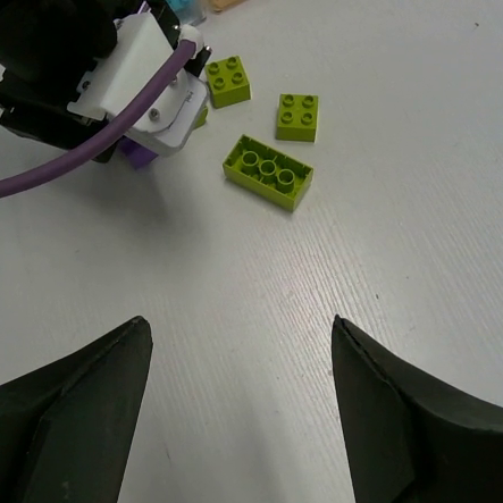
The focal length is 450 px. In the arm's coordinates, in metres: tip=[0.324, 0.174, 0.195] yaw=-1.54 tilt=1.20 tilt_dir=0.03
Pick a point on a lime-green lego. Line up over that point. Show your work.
Lime-green lego: pixel (257, 167)
Where the gripper would land: (254, 379)
Error right in the image ≈ 0.002 m
Error up in the image ≈ 0.161 m
Image right, in the arm's axes = (cos(yaw), sin(yaw)) = (cos(-1.54), sin(-1.54)) = (0.031, -1.000)
Image up, in the arm's axes = (-sin(yaw), cos(yaw)) = (1.000, 0.031)
Move = error right × image right + error up × image up = 0.002 × (0.031, -1.000) + 0.161 × (1.000, 0.031) = (0.161, 0.003) m
Goal = tip + move = (0.324, 0.174) + (0.161, 0.003) = (0.485, 0.177) m
Distance to move = √(0.161² + 0.003²) = 0.161 m
Lined up before moving (within 0.02 m)? 0.161 ≥ 0.02, so no
